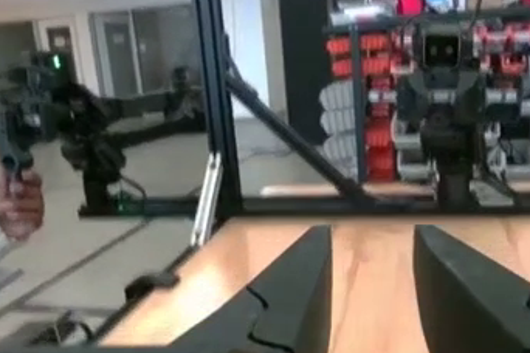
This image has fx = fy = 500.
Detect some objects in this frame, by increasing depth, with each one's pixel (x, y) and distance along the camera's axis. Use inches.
1. red storage bin: [369, 42]; 108.1 in
2. red storage bin: [380, 163]; 113.8 in

